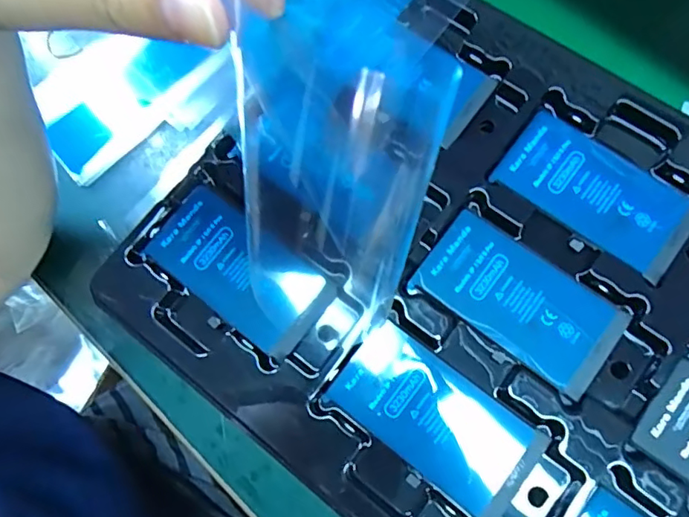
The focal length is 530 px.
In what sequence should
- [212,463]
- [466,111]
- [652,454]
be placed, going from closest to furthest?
[652,454] → [466,111] → [212,463]

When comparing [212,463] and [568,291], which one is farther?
[212,463]

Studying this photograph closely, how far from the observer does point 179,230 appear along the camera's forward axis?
25.5 cm

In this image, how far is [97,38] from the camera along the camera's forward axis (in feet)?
1.343

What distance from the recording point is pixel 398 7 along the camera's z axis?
271 millimetres

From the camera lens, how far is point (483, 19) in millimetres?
257

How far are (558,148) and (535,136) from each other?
1.2 cm

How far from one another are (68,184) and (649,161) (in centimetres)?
35.7

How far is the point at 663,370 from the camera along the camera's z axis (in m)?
0.211

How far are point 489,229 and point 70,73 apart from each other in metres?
0.374

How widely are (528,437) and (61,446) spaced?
9.24 inches

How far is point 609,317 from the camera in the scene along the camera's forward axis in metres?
0.221

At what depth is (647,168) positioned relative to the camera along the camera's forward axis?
24.1 centimetres

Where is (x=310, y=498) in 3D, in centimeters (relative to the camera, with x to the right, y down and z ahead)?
(-1.9, 13.9, 30.6)

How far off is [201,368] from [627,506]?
182 millimetres

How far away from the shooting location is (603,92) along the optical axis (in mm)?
241

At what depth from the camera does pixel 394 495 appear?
0.214 m

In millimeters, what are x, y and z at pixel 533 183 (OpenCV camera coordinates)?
(87, -34, 241)

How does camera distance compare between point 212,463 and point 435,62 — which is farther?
point 212,463

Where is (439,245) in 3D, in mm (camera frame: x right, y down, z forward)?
(43, -6, 238)

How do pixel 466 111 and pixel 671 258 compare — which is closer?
pixel 671 258

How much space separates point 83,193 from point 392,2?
0.248 meters

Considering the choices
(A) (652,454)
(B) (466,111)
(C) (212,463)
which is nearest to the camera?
(A) (652,454)
